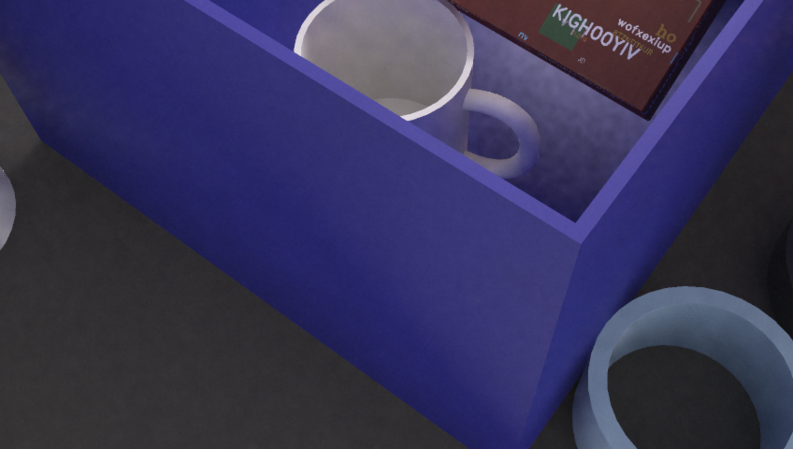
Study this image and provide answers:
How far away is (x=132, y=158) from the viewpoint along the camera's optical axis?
43.2 centimetres

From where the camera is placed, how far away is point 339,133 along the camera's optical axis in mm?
275

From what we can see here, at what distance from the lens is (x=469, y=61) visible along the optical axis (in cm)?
42.3

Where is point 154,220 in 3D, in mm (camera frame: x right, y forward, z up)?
(-122, 491, 2)

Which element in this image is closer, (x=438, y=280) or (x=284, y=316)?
(x=438, y=280)

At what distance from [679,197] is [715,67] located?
12.3 cm

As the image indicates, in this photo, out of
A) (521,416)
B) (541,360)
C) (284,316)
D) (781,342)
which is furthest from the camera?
(284,316)

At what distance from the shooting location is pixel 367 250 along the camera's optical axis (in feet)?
1.085

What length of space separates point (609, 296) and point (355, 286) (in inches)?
3.73

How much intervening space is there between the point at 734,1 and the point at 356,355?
0.302 metres

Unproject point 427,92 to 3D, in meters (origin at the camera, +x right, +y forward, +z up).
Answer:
(0.016, 0.505, 0.069)

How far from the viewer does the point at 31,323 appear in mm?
469

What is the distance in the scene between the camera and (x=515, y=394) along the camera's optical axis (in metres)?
0.343

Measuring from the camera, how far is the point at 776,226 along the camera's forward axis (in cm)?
48.5

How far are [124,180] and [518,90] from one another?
0.692 feet

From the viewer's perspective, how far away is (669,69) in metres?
0.398

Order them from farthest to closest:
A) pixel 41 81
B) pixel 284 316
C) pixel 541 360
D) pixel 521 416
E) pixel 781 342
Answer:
pixel 284 316
pixel 41 81
pixel 781 342
pixel 521 416
pixel 541 360

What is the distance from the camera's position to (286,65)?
26.5 centimetres

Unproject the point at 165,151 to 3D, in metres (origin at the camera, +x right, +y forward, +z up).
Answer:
(-0.093, 0.392, 0.030)

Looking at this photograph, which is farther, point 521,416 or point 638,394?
point 638,394

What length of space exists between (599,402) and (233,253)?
6.85 inches

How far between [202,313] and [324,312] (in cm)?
7.9
